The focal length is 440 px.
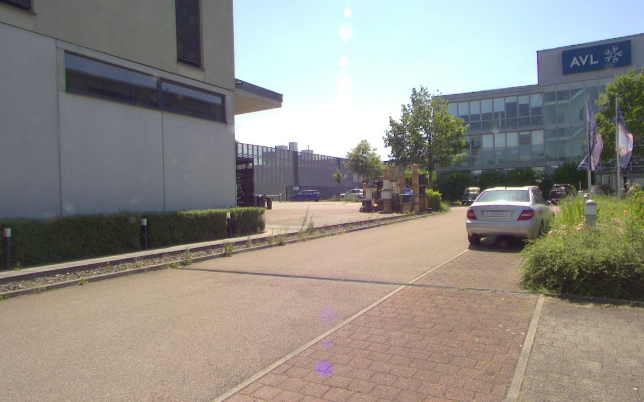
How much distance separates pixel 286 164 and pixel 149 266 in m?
70.8

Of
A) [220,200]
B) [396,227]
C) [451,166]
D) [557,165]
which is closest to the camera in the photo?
[220,200]

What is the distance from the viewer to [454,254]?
9.90m

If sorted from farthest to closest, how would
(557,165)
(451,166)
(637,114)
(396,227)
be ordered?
1. (451,166)
2. (557,165)
3. (637,114)
4. (396,227)

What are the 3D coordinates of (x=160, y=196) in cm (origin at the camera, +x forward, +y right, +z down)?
(1257, -461, -14)

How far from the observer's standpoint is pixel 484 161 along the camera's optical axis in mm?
45934

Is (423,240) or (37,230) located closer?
(37,230)

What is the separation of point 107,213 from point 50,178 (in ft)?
4.94

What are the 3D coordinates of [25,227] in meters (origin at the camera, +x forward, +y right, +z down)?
(8.47, -5.65, 0.48)

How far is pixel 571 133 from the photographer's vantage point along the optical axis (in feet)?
139

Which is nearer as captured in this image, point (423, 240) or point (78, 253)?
point (78, 253)

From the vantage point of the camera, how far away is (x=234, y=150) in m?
15.3

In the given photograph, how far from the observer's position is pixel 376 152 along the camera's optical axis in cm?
4990

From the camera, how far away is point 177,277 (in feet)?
26.8

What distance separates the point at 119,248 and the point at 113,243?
0.25m

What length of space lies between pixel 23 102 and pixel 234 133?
6.64 meters

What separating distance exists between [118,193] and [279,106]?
318 inches

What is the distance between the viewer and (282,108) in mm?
17968

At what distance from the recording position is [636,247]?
568 centimetres

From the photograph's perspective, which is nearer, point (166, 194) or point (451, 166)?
point (166, 194)

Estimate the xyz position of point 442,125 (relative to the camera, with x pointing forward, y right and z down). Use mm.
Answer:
(37405, 10412, -6250)

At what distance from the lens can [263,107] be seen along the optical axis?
1774cm

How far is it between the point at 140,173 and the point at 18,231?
12.9 ft
